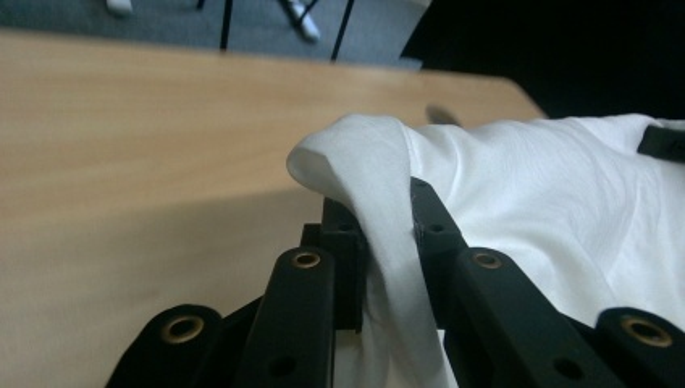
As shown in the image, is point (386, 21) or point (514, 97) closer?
point (514, 97)

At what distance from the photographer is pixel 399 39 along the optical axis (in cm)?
205.5

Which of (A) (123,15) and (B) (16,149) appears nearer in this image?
(B) (16,149)

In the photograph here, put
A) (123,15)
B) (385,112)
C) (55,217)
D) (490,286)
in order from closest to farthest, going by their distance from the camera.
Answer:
(490,286) < (55,217) < (385,112) < (123,15)

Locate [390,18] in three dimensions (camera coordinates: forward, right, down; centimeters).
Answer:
(218.9, 29.7, -110.1)

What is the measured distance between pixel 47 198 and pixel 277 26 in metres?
1.58

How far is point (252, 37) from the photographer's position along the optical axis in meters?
1.44

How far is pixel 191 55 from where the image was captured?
290 millimetres

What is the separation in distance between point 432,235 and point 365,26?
6.941ft

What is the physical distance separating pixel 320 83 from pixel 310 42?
139.8 cm

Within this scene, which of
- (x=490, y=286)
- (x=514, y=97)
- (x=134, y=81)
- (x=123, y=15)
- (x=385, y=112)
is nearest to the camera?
(x=490, y=286)

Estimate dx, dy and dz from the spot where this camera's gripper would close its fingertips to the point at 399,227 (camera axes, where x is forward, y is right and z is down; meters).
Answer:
(-0.028, 0.004, 0.001)

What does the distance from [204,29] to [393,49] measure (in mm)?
1023

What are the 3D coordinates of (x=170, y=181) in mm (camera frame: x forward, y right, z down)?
(213, -105, -8)

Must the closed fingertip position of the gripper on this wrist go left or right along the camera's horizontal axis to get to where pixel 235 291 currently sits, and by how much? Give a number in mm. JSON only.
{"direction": "left", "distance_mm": 68}

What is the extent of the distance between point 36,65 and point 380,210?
0.26 meters

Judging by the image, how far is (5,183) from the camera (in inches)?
6.88

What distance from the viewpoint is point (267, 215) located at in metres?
0.23

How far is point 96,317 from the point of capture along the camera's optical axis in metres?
0.16

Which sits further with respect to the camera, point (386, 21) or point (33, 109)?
point (386, 21)

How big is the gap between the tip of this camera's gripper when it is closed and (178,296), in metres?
0.12

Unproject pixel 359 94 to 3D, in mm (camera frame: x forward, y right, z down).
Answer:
(360, 17, -102)

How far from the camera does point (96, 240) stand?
176 millimetres

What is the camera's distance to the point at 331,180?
92mm

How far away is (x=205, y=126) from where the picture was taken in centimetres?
25.0

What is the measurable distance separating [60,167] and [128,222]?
5.0 centimetres

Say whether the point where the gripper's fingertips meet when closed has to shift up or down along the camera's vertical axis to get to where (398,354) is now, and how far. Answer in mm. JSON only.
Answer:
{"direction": "down", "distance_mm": 29}
